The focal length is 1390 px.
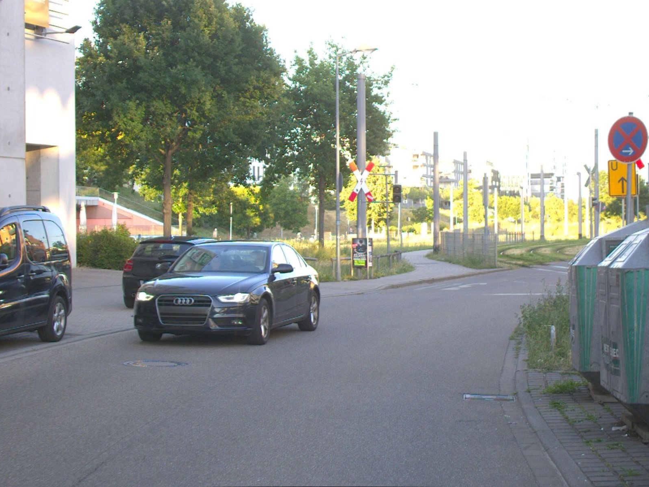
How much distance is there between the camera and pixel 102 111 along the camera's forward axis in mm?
49686

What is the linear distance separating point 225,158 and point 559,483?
1742 inches

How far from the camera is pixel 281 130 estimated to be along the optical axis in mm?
60304

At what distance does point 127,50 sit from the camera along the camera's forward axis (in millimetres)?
48110

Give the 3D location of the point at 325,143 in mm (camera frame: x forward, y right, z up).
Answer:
(62483, 27, 4472)

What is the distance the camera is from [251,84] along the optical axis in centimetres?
5032

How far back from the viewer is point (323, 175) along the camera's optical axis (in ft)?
209

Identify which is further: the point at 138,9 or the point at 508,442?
the point at 138,9

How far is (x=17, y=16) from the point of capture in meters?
26.5

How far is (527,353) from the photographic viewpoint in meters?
17.7

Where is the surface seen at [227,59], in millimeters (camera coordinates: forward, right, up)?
(49537, -3463, 6535)

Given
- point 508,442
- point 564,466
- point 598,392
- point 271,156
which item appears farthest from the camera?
point 271,156

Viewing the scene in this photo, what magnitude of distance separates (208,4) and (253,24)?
91.2 inches

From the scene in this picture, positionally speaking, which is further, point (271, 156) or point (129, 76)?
point (271, 156)

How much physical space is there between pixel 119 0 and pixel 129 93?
13.5 ft

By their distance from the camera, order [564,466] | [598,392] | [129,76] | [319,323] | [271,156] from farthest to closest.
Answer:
[271,156], [129,76], [319,323], [598,392], [564,466]

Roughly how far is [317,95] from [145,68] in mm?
16597

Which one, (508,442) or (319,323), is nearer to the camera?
(508,442)

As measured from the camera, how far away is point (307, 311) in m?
20.7

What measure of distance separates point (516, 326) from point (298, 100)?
30.6 meters

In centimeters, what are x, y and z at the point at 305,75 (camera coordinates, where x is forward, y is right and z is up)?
(6286, -87, 756)

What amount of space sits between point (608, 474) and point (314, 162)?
5355 centimetres

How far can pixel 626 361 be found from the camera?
34.0 feet
